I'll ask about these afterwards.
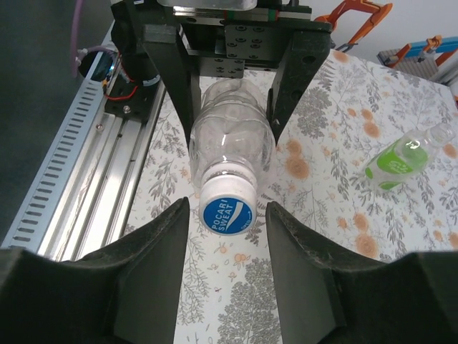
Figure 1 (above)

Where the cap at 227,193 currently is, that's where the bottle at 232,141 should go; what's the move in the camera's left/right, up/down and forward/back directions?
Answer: 0.00 m to the left, 0.03 m down, 0.03 m back
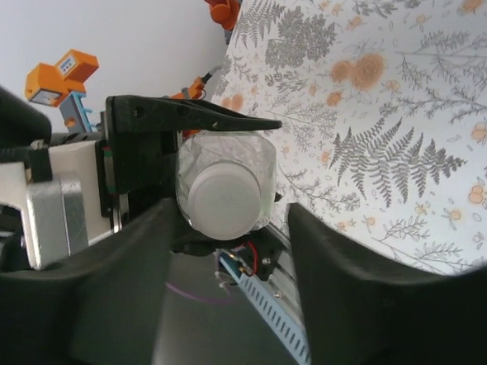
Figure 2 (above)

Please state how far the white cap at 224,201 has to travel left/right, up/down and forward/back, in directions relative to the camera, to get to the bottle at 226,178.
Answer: 0.00 m to the right, 0.01 m up, 0.00 m back
